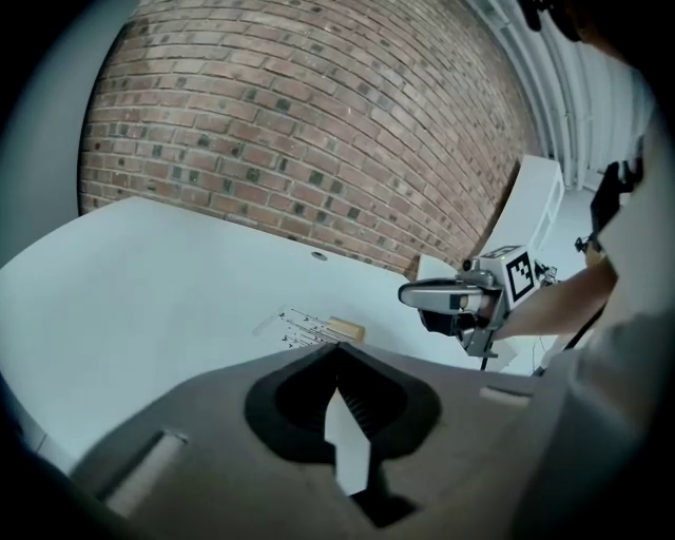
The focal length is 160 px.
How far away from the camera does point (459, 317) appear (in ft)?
0.662

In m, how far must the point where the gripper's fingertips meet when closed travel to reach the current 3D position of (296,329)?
0.147

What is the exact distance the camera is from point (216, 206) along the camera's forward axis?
0.438 meters

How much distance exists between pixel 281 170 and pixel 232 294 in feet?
1.334

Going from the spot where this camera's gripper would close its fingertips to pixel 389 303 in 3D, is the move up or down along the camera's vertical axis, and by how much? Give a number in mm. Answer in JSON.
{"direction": "down", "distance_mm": 60}

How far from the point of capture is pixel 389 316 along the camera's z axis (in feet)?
1.321

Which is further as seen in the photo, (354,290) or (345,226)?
(345,226)

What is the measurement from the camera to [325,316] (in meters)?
0.303

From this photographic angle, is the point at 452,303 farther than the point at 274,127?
No

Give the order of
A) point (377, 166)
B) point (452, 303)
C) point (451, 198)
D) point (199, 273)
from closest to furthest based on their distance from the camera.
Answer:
point (452, 303) → point (199, 273) → point (377, 166) → point (451, 198)

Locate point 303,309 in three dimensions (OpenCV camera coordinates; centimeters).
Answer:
(-6.3, 8.2, 29.4)

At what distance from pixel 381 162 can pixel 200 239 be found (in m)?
0.614

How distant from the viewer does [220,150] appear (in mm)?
357

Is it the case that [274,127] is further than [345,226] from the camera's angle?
No

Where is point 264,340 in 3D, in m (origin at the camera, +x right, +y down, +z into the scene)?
(-0.102, 0.104, 0.203)

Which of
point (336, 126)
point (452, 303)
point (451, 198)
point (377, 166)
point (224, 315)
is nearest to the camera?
point (452, 303)

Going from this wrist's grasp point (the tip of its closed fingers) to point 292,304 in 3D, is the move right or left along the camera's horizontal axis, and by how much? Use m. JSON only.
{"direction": "left", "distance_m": 0.092}

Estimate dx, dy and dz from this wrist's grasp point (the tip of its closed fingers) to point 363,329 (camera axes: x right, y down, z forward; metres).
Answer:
(0.035, 0.049, 0.137)

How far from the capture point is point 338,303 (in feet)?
1.181

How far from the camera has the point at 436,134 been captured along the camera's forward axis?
48.4cm

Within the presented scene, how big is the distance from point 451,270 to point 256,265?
106.2cm

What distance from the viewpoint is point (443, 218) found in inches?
28.37

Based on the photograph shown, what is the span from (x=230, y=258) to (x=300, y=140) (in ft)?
1.322

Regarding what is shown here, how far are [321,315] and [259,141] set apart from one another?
520 millimetres

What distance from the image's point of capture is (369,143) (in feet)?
1.526

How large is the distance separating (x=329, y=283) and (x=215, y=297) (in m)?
0.268

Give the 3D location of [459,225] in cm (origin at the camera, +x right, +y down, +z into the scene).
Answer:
(70.8, -23.9, 77.6)
